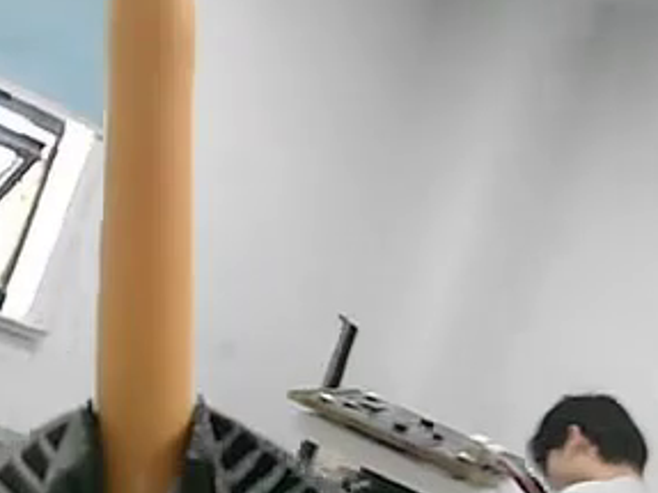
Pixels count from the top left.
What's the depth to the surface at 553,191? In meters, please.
3.553 meters or so.
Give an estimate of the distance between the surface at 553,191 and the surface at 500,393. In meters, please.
My estimate is 0.686 meters.
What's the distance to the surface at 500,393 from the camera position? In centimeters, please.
Its depth is about 344.2 centimeters.
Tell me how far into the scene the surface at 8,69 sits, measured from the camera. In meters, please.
Approximately 2.413 meters.
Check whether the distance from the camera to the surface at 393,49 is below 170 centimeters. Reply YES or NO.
NO.
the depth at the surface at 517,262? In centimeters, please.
The surface at 517,262 sits about 355.1 centimeters away.
